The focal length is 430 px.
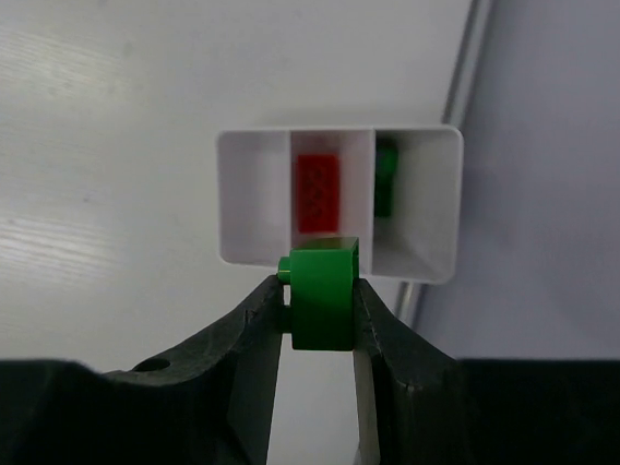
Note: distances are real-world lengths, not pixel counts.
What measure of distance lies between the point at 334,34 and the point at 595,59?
23.7 cm

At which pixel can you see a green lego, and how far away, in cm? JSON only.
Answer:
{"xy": [324, 299], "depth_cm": 13.8}

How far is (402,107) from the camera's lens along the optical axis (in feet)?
1.23

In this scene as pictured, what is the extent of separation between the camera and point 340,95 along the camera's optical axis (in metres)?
0.36

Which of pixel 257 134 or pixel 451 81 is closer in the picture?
pixel 257 134

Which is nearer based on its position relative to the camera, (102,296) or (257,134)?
(257,134)

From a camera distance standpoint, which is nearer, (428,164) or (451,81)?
(428,164)

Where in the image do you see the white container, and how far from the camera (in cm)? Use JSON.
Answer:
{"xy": [355, 215], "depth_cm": 30.8}

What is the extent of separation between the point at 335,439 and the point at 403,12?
0.40m

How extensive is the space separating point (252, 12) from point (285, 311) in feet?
0.95

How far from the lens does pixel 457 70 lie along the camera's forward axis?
0.38m

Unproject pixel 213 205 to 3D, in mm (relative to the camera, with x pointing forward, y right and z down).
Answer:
(366, -81, -23)

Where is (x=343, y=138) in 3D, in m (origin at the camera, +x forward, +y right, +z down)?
(0.300, 0.024, -0.066)

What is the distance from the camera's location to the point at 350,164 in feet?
1.04

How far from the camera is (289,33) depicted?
0.35 metres

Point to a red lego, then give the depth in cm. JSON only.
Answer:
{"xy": [319, 191], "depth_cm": 35.3}

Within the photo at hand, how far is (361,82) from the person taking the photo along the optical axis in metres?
0.36

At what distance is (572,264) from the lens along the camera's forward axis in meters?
0.41

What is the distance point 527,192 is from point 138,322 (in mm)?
367

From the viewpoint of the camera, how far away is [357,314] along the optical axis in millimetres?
119
